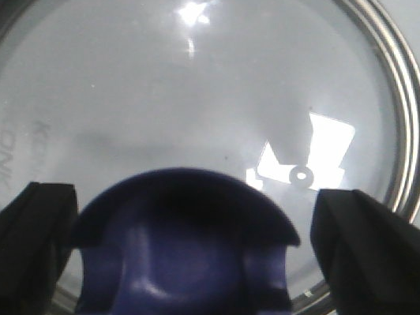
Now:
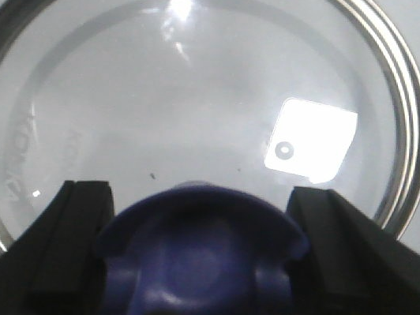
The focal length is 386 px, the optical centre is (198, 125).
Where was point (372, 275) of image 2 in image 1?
on the gripper
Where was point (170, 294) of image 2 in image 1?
moved
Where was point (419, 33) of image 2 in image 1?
out of view
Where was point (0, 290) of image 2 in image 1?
on the gripper
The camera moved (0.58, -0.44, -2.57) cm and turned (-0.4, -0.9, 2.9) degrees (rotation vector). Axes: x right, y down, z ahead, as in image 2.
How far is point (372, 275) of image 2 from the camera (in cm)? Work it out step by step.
In image 1: it moves with the camera, so can't triangulate
Estimated depth ≈ 7.9 cm
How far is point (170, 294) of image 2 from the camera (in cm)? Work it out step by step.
In image 1: it moved, so can't triangulate
Estimated depth ≈ 9.2 cm
